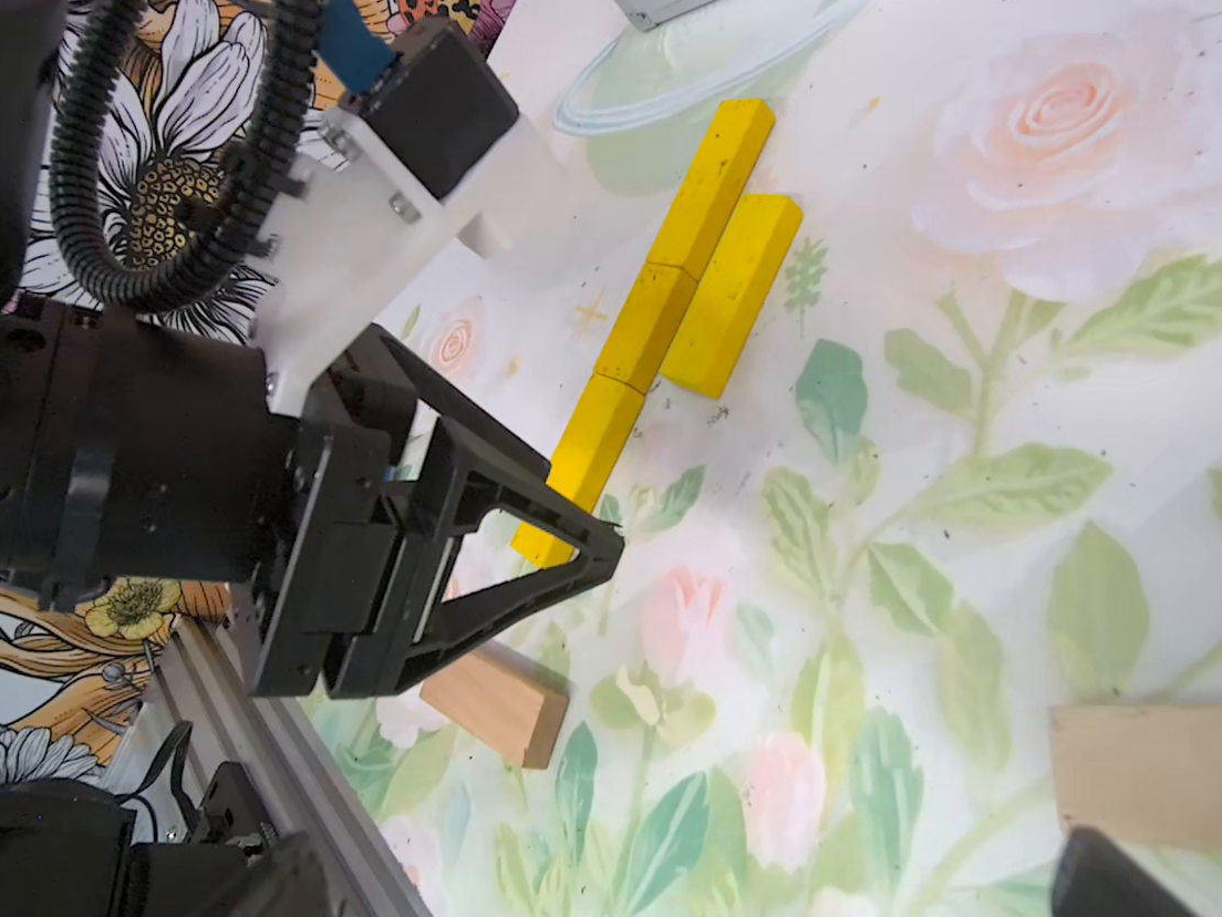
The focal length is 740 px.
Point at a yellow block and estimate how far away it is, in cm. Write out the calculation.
Position in the image: (768, 216)
Edge pixels: (688, 389), (776, 196)
Apparent span = sqrt((776 - 688)**2 + (389 - 196)**2) = 212 px
Real span ~ 9.1 cm
Depth = focal length * real span / apparent span = 740 * 9.1 / 212 = 31.8 cm
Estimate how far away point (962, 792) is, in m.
0.22
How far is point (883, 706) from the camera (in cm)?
24.2
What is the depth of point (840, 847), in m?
0.23
